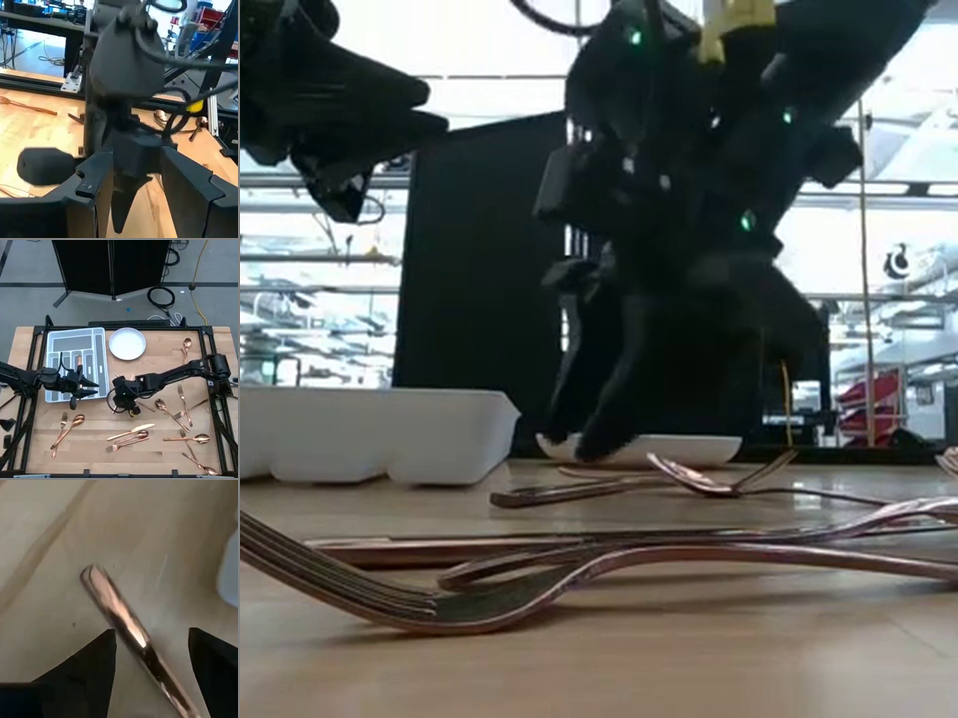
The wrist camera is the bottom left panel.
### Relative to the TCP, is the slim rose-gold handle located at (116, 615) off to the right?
No

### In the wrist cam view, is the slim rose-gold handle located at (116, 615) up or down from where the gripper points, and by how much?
Nudge it 0.001 m up.

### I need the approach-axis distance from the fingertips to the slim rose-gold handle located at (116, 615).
Around 0.024 m to go.

